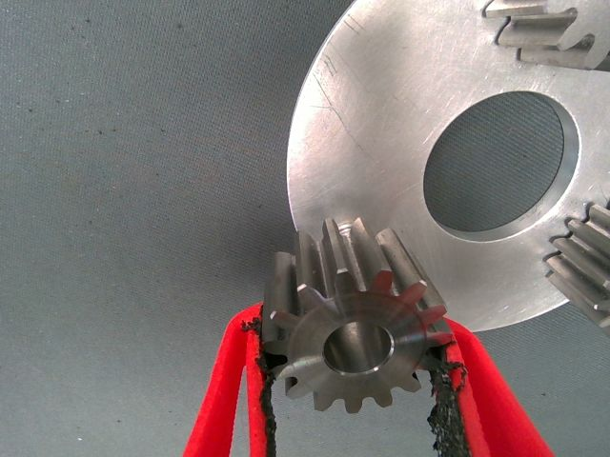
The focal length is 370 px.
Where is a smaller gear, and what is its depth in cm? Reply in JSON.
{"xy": [353, 316], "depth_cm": 7.6}
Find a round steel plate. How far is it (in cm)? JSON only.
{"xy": [401, 67], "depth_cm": 10.6}
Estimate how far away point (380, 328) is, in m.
0.079
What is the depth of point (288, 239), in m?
0.138
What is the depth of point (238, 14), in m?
0.103
